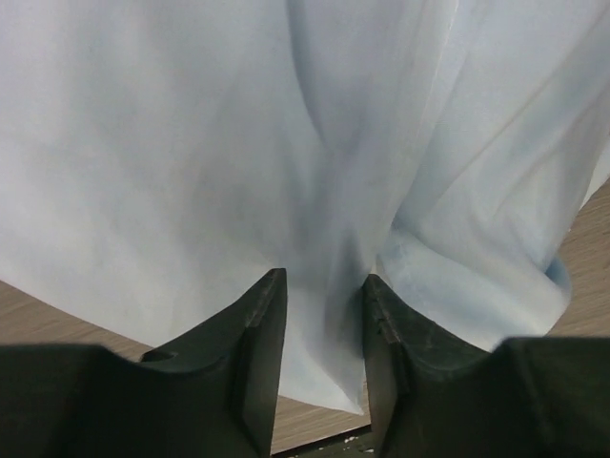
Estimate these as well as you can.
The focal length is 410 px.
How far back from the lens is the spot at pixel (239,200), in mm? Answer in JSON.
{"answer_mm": 152}

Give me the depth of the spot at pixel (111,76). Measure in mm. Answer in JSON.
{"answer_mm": 144}

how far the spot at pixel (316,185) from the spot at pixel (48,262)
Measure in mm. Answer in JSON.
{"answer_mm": 105}

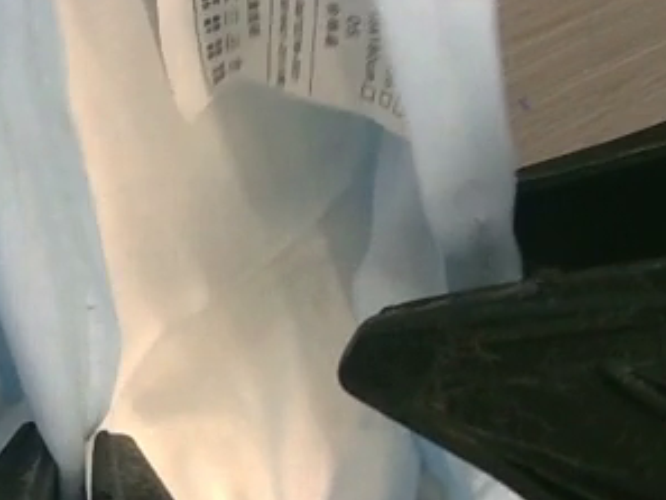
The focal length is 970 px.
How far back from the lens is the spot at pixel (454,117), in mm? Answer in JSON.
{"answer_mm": 180}

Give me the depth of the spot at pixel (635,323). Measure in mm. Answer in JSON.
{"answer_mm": 139}

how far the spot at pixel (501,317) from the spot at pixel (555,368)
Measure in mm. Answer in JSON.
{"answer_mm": 10}

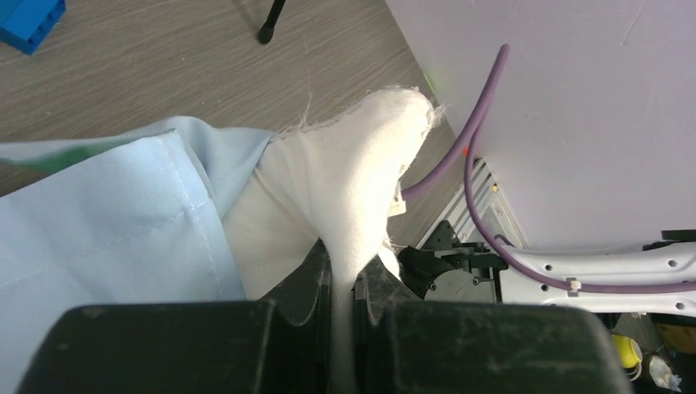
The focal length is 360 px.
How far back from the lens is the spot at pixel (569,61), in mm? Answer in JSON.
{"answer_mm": 597}

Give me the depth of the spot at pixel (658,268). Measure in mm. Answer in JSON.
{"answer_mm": 295}

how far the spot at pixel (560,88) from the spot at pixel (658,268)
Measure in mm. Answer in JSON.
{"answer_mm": 440}

